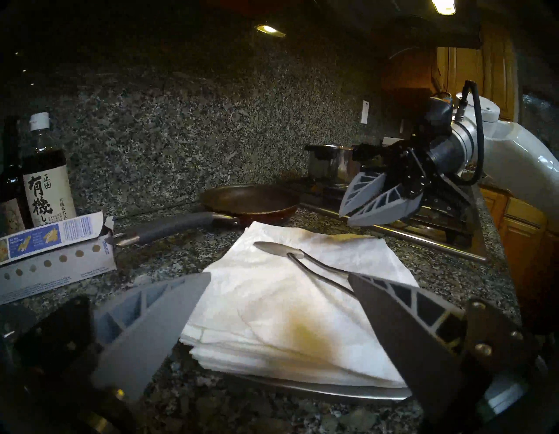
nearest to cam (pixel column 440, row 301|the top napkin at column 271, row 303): pixel column 440, row 301
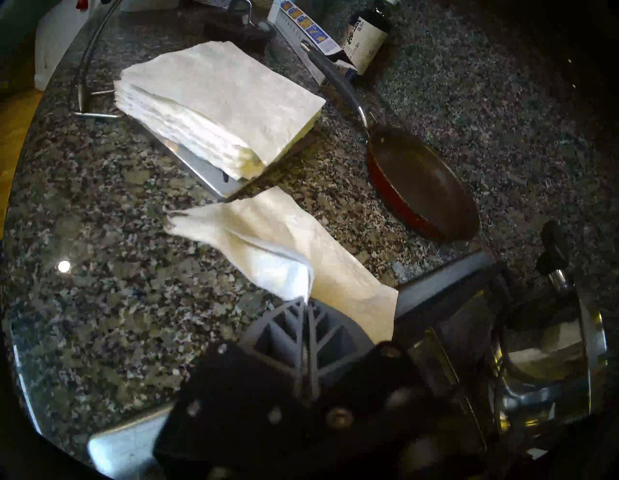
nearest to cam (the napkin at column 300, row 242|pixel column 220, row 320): pixel column 220, row 320
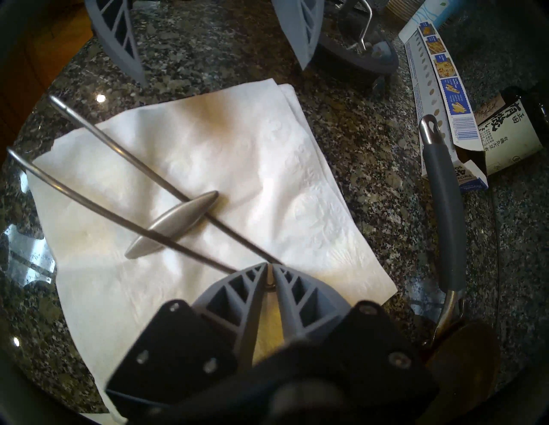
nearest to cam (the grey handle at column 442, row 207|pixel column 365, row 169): grey handle at column 442, row 207
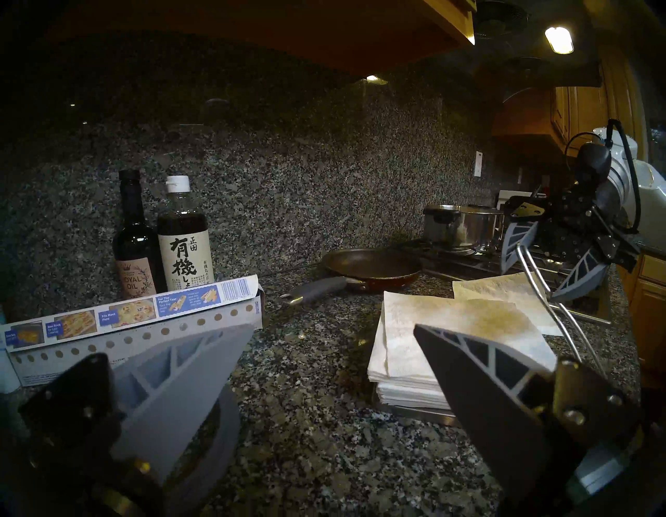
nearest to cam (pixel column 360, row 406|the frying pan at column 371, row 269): pixel column 360, row 406
